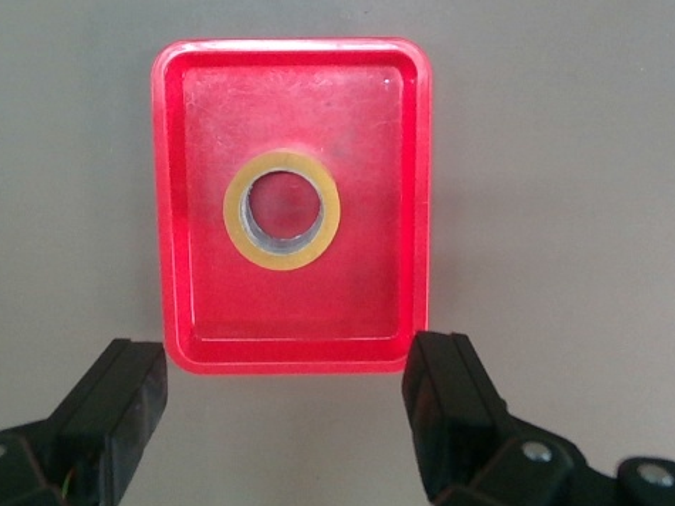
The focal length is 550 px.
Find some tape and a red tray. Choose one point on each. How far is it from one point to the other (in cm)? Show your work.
Tape: at (269, 252), depth: about 51.9 cm
Red tray: at (294, 148), depth: about 55.5 cm
Offset in the image plane: about 10.2 cm
Depth offset = 55.5 - 51.9 = 3.6 cm
Straight-line distance = sqrt(offset in the image plane^2 + depth offset^2) = sqrt(10.2^2 + 3.6^2) = 10.8 cm
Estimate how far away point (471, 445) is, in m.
0.142
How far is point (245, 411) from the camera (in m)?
0.594
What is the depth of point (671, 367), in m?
0.585
